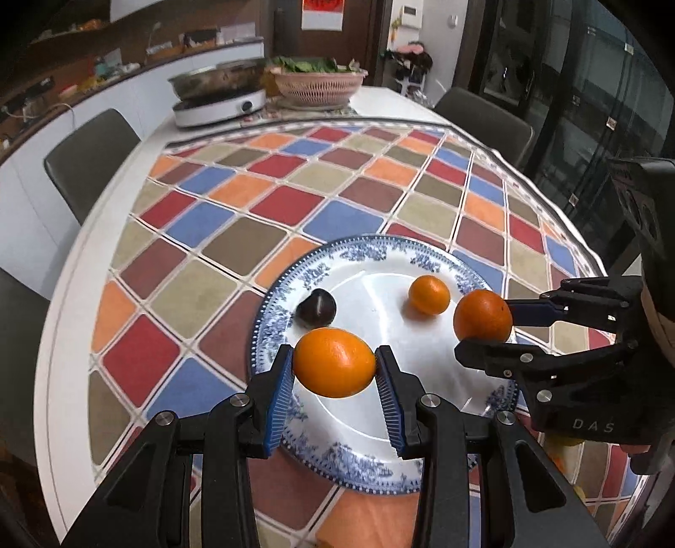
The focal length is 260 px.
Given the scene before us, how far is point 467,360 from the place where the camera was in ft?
0.423

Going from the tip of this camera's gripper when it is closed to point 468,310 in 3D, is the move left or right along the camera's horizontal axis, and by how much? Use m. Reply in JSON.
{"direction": "right", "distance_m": 0.077}

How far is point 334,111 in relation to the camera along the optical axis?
0.538 m

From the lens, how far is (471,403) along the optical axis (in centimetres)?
16.0

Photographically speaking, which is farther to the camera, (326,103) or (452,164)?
(326,103)

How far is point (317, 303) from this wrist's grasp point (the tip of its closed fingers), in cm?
5.8

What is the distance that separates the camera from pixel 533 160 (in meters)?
0.984

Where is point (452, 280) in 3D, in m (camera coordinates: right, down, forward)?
(0.109, -0.005, 0.222)

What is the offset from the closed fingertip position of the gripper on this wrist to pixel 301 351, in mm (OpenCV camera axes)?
(-13, -9, -29)

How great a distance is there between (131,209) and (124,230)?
4.9 cm

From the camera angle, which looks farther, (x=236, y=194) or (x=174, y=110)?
(x=174, y=110)

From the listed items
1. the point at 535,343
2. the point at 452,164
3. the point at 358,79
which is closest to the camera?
the point at 535,343

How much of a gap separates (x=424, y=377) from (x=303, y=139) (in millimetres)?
419

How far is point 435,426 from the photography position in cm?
6.2

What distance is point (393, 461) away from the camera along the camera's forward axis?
0.134 meters

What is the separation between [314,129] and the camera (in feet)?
1.447

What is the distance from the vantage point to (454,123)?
0.605 meters

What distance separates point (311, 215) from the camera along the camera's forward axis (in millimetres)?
277

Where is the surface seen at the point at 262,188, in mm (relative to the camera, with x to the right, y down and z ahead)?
(-92, -126, 307)

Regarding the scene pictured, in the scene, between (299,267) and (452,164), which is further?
(452,164)

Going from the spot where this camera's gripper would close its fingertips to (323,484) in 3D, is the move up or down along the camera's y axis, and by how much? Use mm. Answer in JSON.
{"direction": "down", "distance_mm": 91}

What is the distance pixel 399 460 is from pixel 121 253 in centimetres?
34.6

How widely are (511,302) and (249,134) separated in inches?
19.95

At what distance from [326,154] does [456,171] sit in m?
0.223

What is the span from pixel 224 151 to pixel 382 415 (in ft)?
1.481

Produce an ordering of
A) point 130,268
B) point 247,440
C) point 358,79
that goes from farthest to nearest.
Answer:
point 358,79, point 130,268, point 247,440

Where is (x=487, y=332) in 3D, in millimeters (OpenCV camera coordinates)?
(86, 26, 127)
